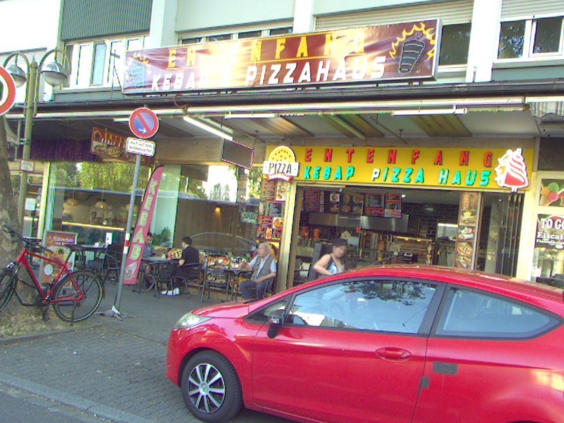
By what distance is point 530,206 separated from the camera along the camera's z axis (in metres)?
8.90

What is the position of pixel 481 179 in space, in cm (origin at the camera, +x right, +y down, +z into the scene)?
(327, -49, 925)

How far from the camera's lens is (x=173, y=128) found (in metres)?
11.9

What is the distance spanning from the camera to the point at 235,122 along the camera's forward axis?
10701 mm

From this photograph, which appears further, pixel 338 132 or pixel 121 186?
pixel 121 186

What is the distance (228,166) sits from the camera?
469 inches

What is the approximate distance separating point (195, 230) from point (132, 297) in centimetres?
319

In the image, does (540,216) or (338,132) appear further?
(338,132)

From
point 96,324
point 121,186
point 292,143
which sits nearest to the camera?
point 96,324

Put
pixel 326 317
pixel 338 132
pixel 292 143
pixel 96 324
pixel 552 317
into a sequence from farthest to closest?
pixel 292 143 > pixel 338 132 > pixel 96 324 > pixel 326 317 > pixel 552 317

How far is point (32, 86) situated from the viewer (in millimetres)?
10213

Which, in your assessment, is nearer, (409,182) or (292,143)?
(409,182)

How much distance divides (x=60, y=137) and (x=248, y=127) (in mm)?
6159

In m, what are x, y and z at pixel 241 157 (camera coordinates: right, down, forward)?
(-0.77, -0.97, 10.77)

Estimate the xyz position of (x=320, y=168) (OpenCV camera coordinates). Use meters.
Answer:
(0.73, -0.78, 10.77)

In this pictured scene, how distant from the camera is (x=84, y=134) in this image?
1378cm

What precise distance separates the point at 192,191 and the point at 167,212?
787 millimetres

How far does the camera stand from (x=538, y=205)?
29.1ft

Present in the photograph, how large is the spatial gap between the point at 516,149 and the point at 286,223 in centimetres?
436

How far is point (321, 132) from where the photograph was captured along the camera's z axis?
1059cm

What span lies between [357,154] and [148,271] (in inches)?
194

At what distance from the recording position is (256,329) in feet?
14.4

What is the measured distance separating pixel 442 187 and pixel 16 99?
659cm
